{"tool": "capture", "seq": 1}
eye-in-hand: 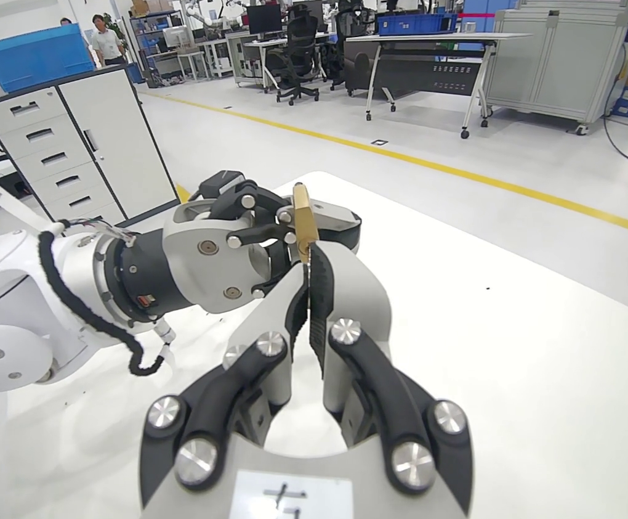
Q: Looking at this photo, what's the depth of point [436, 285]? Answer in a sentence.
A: The distance between the camera and point [436, 285] comes out to 0.364 metres.
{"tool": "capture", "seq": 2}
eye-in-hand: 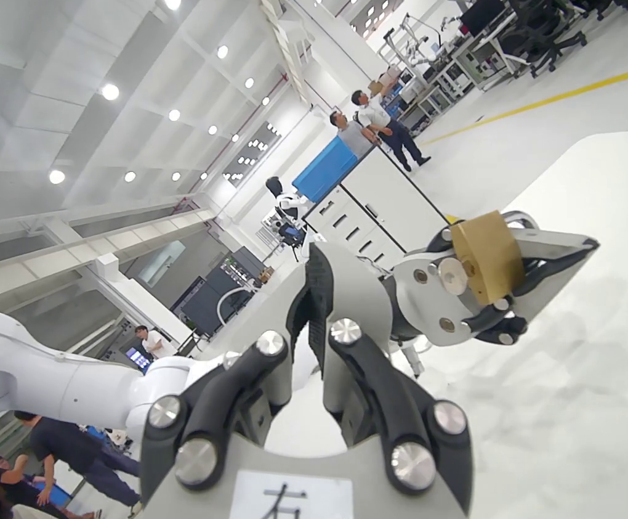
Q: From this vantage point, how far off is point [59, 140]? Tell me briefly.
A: Point [59, 140] is at a depth of 3.012 metres.
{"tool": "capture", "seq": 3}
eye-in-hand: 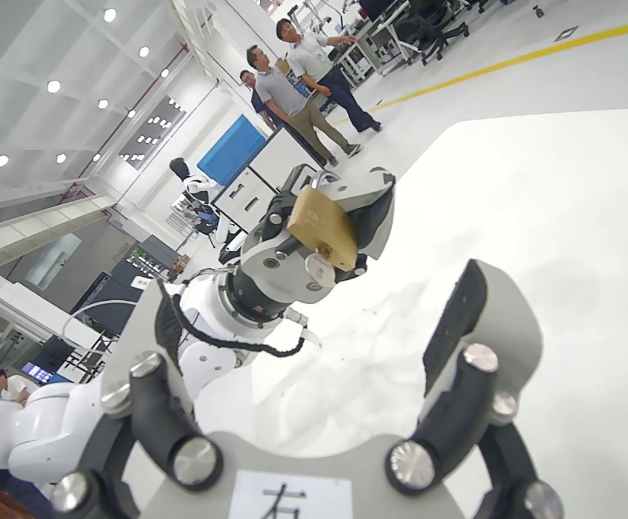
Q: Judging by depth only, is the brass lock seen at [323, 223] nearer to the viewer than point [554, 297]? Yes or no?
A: Yes.
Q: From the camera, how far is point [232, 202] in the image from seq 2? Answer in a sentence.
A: The distance between the camera and point [232, 202] in the image from seq 2 comes out to 6.005 metres.
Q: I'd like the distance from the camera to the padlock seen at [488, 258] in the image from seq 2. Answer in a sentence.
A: The distance from the camera to the padlock seen at [488, 258] in the image from seq 2 is 0.166 metres.
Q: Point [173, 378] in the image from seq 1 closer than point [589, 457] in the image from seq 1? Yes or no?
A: No.
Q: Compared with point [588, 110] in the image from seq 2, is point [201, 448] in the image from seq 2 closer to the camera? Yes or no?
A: Yes.
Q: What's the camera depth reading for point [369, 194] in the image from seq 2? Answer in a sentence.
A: The camera sees point [369, 194] in the image from seq 2 at a depth of 2.023 metres.
